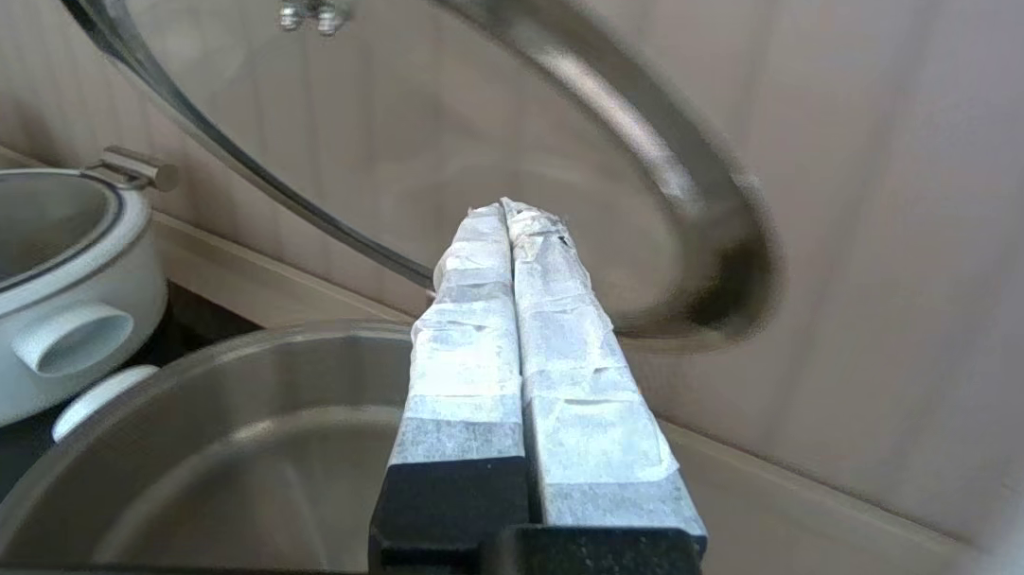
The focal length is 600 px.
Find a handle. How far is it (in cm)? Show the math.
Position in the image: (62, 343)
Edge pixels: (62, 311), (87, 367)
Span in the image = √((87 − 62)² + (367 − 311)²) = 61 px
Real span ≈ 5.2 cm
Depth = focal length × real span ÷ span in the image = 600 × 5.2 ÷ 61 = 51.1 cm
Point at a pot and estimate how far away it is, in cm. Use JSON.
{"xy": [218, 474], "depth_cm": 40.5}
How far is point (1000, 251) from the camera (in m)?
0.319
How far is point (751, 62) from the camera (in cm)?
34.7
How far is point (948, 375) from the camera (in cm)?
35.7
